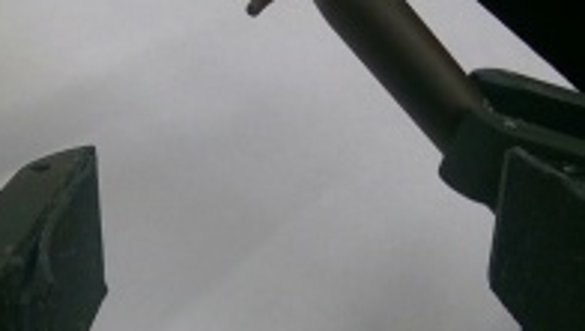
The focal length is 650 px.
From the viewpoint of this photo, pixel (443,287) is 30.5 cm away.
In this photo, of pixel (25,219) and pixel (359,278), the one closer to the camera is pixel (25,219).
Seen from the camera, of pixel (189,132) and pixel (204,314) the further one is pixel (189,132).
